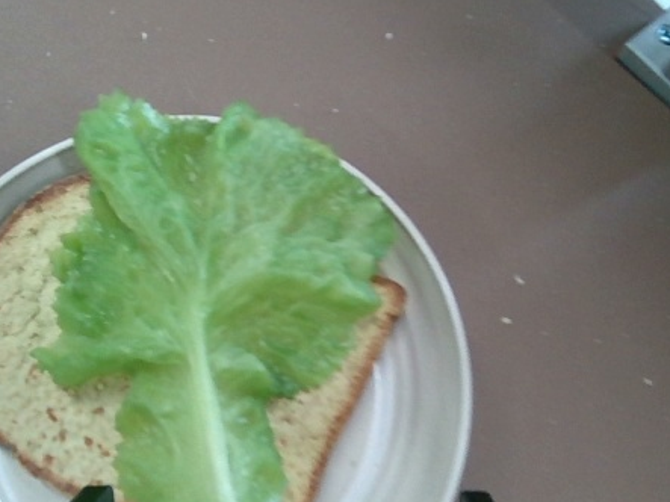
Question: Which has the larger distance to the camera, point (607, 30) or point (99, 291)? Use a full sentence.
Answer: Ranking point (607, 30) and point (99, 291) by depth, the farther comes out as point (607, 30).

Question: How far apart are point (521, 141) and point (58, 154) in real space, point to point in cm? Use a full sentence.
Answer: The distance from point (521, 141) to point (58, 154) is 19.6 centimetres.

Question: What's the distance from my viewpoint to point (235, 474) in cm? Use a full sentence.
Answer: From the lens, point (235, 474) is about 17.1 centimetres away.

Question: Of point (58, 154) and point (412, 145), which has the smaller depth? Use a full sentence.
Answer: Between point (58, 154) and point (412, 145), the one closer to the camera is point (58, 154).

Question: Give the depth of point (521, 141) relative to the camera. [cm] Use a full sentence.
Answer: From the viewpoint of this photo, point (521, 141) is 27.2 centimetres away.

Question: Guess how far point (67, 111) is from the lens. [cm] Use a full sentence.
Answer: In this image, the depth of point (67, 111) is roughly 25.3 centimetres.

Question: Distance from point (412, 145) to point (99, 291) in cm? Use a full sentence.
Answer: A straight line from point (99, 291) to point (412, 145) would be 14.7 centimetres long.

